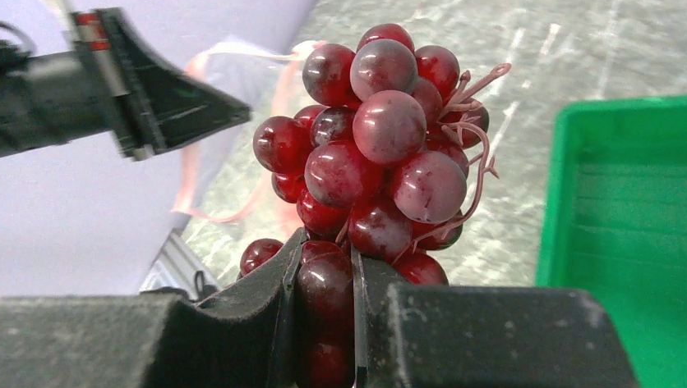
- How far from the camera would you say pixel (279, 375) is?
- ~2.6 inches
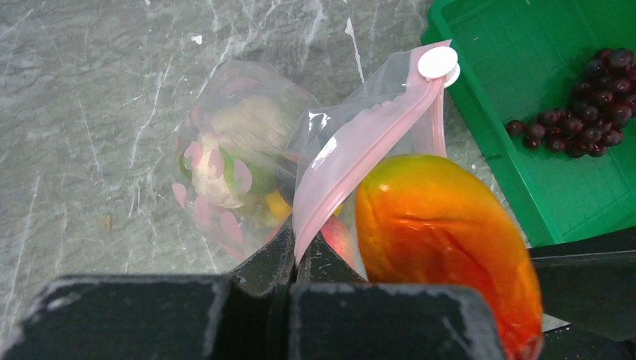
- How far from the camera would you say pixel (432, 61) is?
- ~5.2 inches
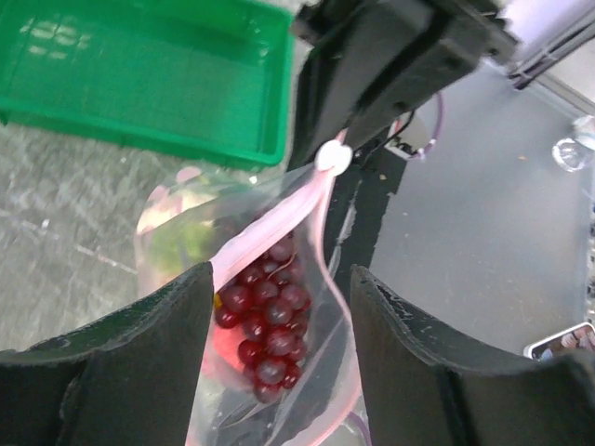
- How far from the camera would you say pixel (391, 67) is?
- ~7.0 inches
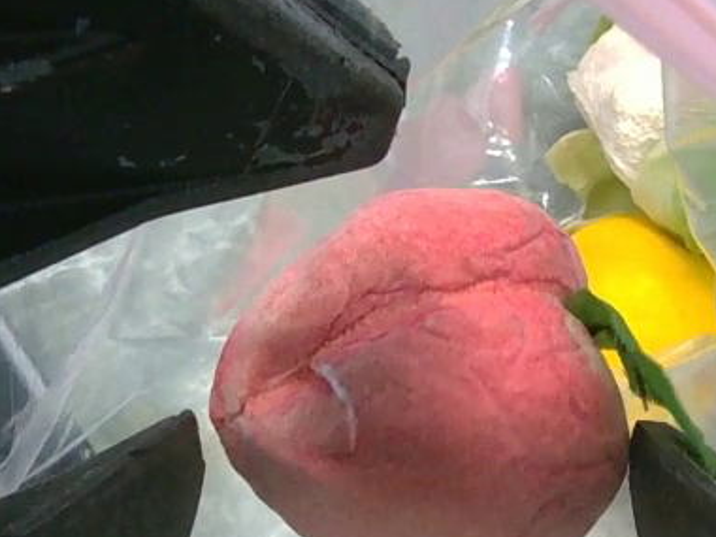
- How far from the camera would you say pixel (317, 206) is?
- ~14.6 inches
